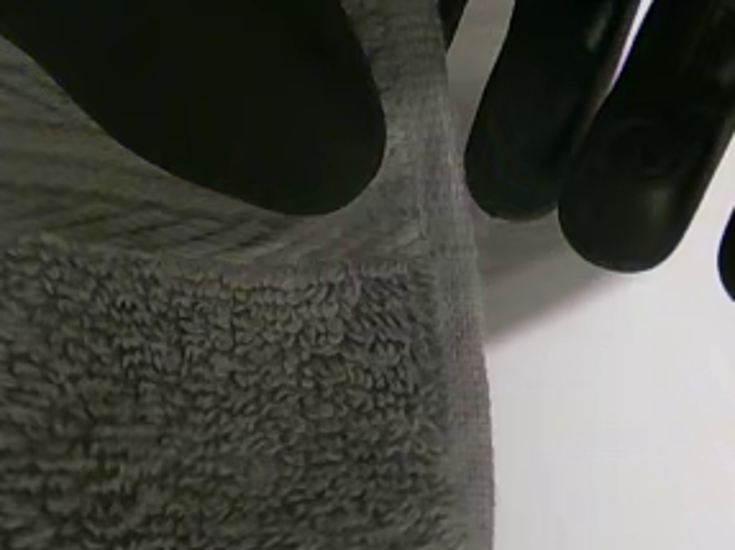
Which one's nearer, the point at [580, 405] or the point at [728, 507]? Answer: the point at [580, 405]
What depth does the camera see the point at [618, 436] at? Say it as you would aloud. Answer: thirty-two centimetres
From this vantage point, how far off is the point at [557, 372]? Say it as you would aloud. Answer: thirty centimetres
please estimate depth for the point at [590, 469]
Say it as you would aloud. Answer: thirty-one centimetres
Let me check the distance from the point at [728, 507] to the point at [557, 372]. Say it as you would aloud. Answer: eleven centimetres
